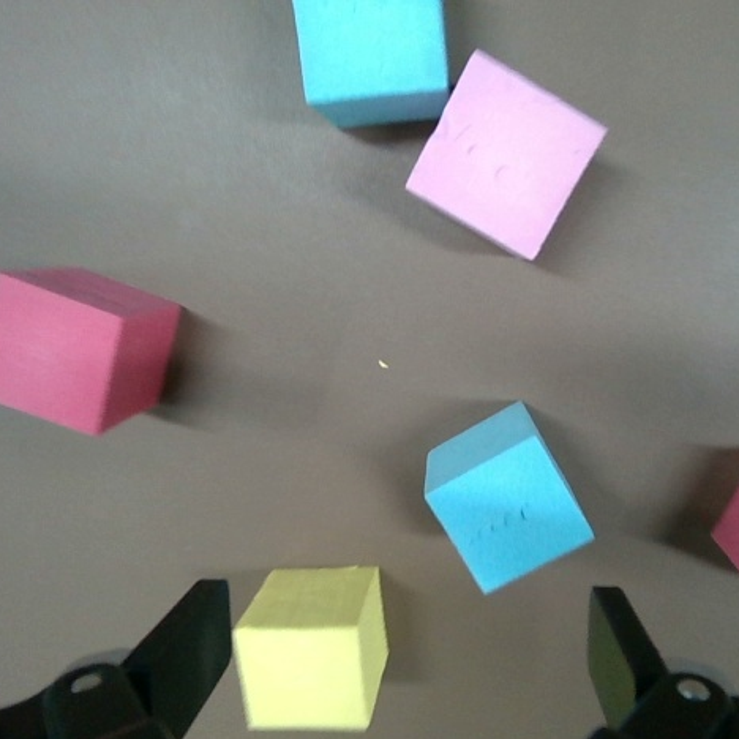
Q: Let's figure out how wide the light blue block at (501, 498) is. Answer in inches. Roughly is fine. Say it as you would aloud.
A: two inches
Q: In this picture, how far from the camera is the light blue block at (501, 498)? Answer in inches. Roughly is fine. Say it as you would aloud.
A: eleven inches
